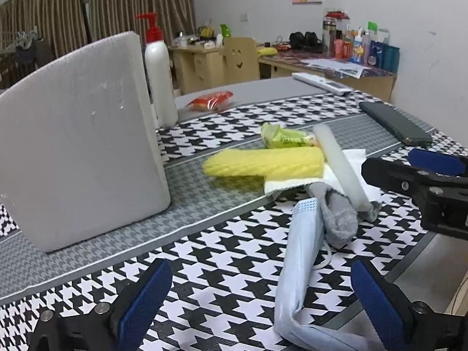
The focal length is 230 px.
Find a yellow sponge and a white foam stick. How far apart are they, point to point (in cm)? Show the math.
Yellow sponge: at (296, 163), depth ≈ 20.2 cm
White foam stick: at (337, 161), depth ≈ 20.4 cm
Offset in the image plane ≈ 4.0 cm
Depth offset = 20.4 − 20.2 = 0.2 cm
Distance = √(offset in the image plane² + depth offset²) = √(4.0² + 0.2²) = 4.0 cm
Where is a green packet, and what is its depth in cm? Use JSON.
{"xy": [276, 136], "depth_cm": 24.4}
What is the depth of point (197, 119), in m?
0.367
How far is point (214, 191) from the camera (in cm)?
22.6
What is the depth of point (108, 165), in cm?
14.8
